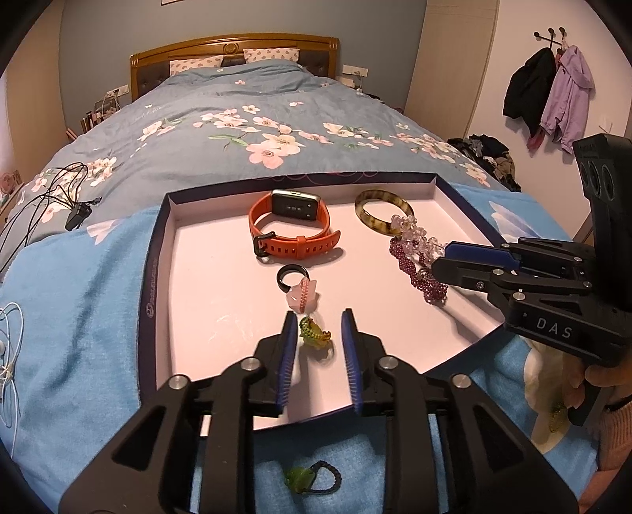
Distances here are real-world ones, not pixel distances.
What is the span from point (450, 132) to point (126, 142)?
86.47 inches

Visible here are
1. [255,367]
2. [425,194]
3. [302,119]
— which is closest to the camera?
[255,367]

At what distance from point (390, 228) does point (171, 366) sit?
200 mm

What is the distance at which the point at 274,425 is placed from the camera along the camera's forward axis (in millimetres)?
99

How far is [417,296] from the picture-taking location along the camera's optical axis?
0.17m

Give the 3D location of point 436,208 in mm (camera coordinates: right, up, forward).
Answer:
(139, 55, 261)

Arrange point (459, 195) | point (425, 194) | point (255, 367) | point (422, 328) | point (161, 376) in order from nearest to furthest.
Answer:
1. point (255, 367)
2. point (161, 376)
3. point (422, 328)
4. point (459, 195)
5. point (425, 194)

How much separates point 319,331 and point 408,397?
2.90 inches

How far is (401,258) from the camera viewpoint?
19.4 cm

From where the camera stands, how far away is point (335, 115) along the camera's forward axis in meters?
0.83

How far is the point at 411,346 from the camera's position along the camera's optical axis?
0.14m

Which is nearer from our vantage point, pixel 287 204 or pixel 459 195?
pixel 287 204

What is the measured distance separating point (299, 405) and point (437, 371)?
8.8 cm

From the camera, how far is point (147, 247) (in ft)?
0.55

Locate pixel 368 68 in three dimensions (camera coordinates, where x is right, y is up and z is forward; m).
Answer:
(0.470, 1.766, 1.771)

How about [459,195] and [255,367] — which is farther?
[459,195]

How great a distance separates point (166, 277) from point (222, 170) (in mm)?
272

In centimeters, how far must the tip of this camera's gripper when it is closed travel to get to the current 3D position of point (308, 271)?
5.1

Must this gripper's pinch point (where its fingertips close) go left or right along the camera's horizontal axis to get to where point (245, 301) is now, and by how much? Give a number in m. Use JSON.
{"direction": "left", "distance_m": 0.048}

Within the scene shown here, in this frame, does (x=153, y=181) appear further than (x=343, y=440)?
Yes

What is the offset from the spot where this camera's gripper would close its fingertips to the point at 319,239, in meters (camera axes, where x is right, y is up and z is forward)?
(0.001, 0.046, 0.043)

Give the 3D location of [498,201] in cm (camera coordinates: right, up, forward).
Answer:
(29.6, 8.8, 31.3)

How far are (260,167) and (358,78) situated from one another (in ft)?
7.08

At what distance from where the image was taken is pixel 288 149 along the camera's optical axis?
44.2 centimetres

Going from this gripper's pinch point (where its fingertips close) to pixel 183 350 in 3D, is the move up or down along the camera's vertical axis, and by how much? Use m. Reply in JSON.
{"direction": "down", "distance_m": 0.022}

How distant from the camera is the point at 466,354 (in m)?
0.14

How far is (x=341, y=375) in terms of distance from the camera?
0.413 ft
